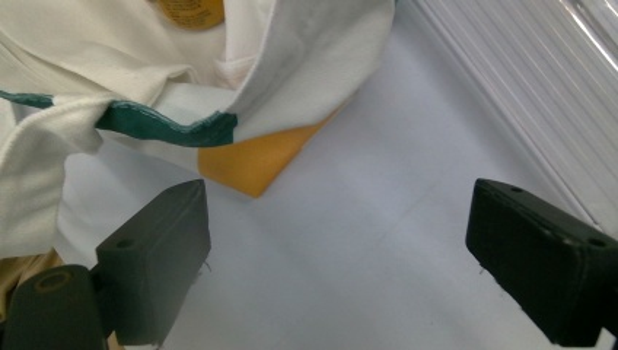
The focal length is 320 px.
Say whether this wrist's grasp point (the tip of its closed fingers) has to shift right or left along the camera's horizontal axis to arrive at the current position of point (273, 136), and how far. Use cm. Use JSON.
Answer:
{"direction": "left", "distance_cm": 2.7}

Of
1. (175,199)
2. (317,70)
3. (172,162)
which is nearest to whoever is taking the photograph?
(175,199)

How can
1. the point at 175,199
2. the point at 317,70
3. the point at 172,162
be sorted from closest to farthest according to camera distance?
the point at 175,199
the point at 317,70
the point at 172,162

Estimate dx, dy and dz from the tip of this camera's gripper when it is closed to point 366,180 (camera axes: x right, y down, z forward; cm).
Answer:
(2.5, -0.3, 7.5)

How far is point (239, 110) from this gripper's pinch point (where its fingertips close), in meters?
0.04

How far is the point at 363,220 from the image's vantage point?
18.8 cm

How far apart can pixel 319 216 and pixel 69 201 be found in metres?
0.16

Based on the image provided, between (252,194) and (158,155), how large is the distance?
57 millimetres

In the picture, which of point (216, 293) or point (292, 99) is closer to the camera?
point (292, 99)

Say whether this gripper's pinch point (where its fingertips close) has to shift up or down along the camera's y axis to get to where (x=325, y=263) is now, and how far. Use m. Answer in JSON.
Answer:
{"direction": "down", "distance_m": 0.047}

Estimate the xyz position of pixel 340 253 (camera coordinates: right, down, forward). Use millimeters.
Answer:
(19, 47, 189)

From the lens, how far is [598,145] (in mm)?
180

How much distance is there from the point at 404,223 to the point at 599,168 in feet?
0.38

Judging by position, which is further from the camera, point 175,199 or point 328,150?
point 328,150

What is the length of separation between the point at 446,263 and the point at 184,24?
0.692 ft

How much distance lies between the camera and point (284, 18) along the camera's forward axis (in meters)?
0.10

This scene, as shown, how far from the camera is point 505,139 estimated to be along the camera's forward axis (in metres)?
0.18

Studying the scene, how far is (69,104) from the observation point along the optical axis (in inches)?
4.03

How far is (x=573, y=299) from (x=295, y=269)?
145 millimetres

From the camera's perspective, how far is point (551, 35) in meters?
0.18

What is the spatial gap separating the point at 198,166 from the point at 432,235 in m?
0.14

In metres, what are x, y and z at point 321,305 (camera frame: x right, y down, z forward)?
(0.008, 0.079, 0.190)

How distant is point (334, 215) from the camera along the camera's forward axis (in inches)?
7.45

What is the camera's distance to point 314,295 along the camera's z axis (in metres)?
0.19

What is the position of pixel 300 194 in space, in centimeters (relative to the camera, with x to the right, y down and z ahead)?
(-0.5, 1.2, 19.0)

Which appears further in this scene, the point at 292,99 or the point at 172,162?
the point at 172,162

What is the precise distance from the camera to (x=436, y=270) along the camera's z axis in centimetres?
18.5
